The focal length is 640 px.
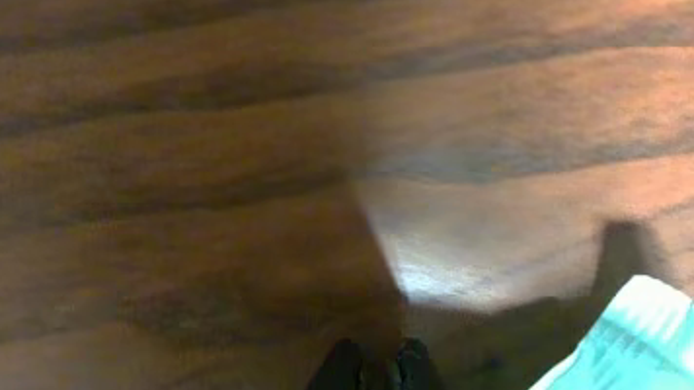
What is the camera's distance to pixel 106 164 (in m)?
0.08

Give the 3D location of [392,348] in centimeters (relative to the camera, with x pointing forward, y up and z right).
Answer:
(9.8, -2.3, 0.7)

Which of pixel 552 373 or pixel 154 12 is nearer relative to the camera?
pixel 154 12

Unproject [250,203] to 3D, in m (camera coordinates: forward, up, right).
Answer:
(0.087, -0.001, -0.013)

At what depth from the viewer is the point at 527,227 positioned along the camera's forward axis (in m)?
0.10

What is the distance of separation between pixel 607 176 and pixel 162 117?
0.215 feet

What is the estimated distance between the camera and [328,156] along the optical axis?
0.285 ft

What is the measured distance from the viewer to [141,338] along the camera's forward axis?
3.53 inches

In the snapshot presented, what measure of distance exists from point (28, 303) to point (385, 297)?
48 millimetres

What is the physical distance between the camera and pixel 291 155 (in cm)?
8.6

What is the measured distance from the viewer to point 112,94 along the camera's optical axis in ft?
0.26

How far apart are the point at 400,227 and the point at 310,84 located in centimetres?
2.5

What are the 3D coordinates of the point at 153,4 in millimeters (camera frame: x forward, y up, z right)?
(77, 23, -24)

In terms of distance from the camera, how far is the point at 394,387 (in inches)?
3.51

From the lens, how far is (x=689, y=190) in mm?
100

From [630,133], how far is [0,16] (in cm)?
8.7

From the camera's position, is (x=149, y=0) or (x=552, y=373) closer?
(x=149, y=0)

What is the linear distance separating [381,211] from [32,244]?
0.151 ft

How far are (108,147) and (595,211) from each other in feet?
0.23

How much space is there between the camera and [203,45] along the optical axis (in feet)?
0.26
